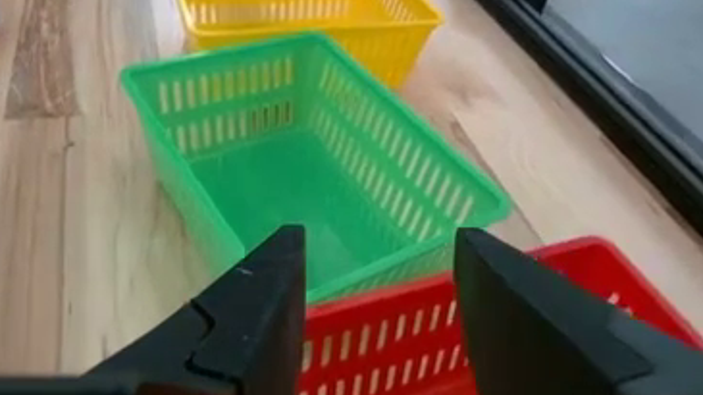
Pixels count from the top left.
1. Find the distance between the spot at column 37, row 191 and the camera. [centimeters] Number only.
29.6
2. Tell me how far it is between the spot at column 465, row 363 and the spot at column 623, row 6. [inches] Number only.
115.4
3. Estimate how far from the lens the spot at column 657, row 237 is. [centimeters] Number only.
34.5
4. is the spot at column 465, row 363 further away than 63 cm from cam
No.
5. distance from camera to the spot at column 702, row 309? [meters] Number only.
0.313
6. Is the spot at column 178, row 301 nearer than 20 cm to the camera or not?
No.
